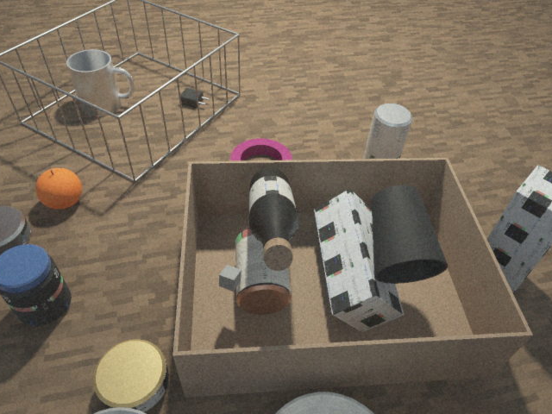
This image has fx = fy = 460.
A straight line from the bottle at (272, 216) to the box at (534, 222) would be 335 millimeters long.
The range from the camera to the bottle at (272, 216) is 520 millimeters.
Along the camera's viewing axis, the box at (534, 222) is 573 millimeters out.
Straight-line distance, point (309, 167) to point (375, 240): 179 millimeters.
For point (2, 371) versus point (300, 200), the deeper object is point (300, 200).
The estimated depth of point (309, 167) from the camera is 701 millimeters.
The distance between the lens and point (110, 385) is 541 millimeters.
